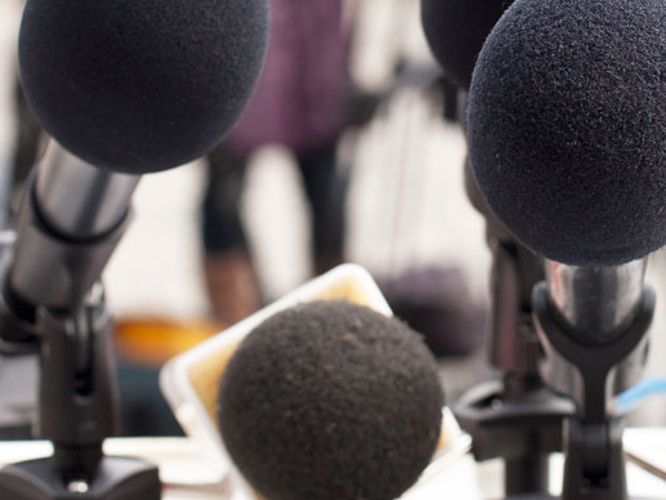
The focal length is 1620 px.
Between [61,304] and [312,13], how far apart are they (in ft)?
5.12

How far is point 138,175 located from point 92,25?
0.25 ft

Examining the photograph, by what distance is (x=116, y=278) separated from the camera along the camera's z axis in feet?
10.3

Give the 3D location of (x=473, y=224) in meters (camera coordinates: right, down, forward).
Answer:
(0.27, -0.05, 3.09)

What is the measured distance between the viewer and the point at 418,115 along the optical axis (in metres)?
3.45

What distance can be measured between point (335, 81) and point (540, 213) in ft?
5.73

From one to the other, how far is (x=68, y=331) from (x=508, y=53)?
0.82 feet

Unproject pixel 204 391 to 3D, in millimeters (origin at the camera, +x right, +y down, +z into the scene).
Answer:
(-50, 55, 651)

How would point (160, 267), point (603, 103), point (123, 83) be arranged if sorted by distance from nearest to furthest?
point (603, 103)
point (123, 83)
point (160, 267)

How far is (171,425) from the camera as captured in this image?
166cm

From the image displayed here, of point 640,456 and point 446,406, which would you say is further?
point 640,456

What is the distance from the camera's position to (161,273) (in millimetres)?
3210

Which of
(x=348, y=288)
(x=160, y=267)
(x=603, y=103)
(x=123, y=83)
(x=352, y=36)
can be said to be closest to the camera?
(x=603, y=103)

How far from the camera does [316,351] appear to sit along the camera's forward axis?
567 millimetres

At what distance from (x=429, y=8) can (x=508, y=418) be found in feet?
0.61

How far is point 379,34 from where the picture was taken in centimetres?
500

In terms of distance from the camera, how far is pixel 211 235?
2295 mm

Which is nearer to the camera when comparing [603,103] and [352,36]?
[603,103]

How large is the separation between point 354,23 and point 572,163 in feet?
5.87

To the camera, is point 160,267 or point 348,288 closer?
point 348,288

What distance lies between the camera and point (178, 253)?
337 centimetres

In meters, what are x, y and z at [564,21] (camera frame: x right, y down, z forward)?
(0.06, -0.06, 0.45)

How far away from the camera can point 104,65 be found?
0.54 metres
